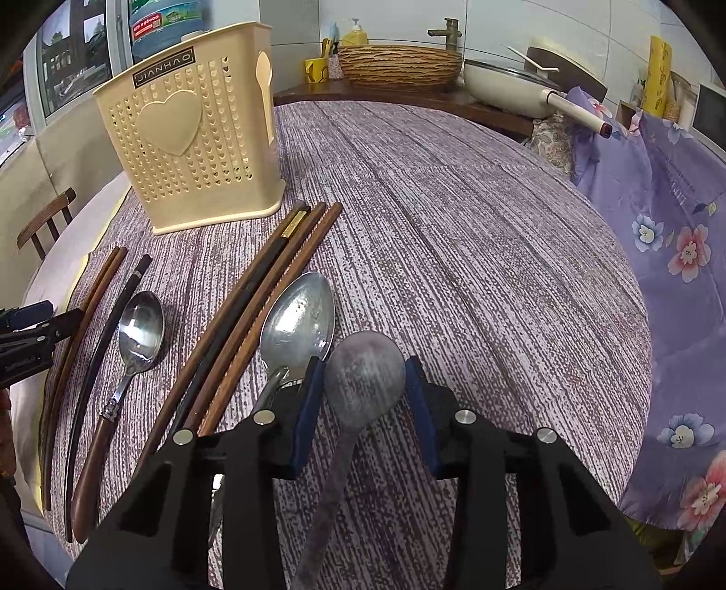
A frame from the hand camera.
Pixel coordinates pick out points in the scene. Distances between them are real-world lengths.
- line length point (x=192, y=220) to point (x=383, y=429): 0.22 m
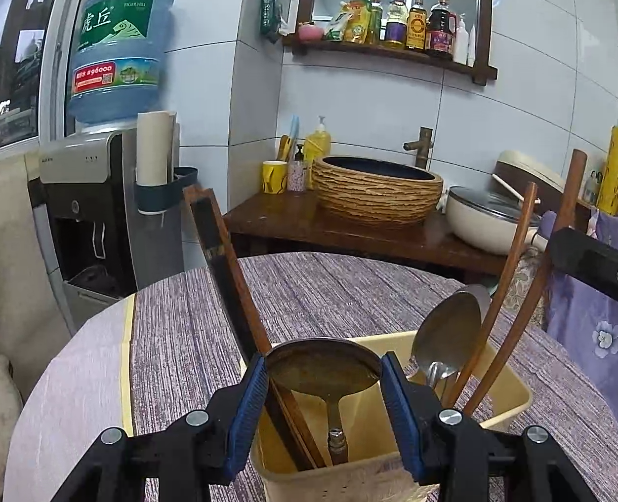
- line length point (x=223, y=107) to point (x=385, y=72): 0.61 m
